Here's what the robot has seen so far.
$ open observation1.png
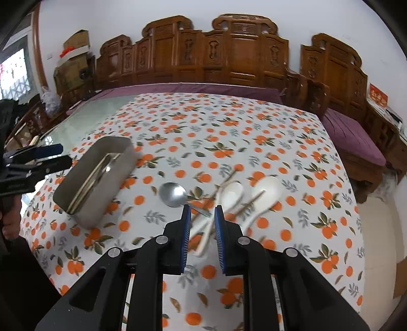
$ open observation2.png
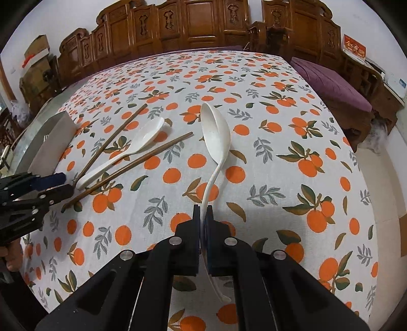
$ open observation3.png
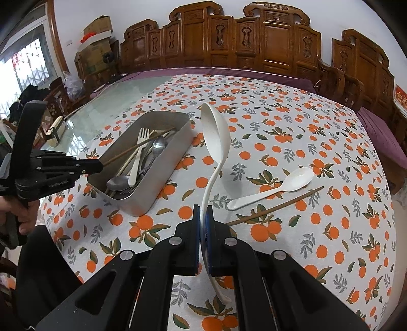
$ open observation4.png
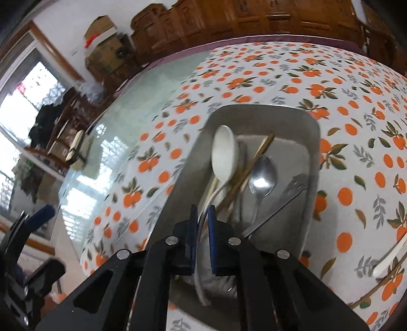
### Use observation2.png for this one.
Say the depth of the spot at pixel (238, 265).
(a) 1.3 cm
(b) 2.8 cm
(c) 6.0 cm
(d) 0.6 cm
c

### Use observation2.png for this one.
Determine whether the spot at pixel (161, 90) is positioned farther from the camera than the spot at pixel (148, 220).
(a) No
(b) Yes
b

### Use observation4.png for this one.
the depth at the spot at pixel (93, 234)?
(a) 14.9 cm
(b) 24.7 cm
b

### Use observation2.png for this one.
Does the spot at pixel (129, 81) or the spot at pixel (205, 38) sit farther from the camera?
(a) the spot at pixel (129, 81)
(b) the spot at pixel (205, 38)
b

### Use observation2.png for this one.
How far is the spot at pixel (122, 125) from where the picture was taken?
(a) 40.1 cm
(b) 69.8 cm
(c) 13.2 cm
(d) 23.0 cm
d

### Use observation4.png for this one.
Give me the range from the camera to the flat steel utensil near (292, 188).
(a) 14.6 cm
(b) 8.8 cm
a

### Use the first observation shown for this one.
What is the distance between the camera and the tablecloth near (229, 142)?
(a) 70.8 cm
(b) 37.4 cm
b

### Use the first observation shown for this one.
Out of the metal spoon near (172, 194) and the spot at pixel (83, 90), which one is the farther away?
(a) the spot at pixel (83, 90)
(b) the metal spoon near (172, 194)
a

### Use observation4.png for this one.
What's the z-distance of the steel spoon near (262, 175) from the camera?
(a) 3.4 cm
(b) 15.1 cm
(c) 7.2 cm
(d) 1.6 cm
b

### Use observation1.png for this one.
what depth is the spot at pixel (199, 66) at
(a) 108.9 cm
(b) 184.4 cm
a

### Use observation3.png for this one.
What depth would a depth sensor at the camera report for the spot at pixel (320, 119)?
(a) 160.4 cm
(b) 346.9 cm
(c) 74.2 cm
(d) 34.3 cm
d

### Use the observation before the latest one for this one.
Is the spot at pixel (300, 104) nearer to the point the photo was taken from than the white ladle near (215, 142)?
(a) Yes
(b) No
b

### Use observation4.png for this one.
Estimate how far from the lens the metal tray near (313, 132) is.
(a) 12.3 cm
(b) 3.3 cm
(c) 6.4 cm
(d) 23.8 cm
a

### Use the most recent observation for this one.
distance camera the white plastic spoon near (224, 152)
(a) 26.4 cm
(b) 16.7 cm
b

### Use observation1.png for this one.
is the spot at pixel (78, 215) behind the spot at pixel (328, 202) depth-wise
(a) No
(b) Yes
a

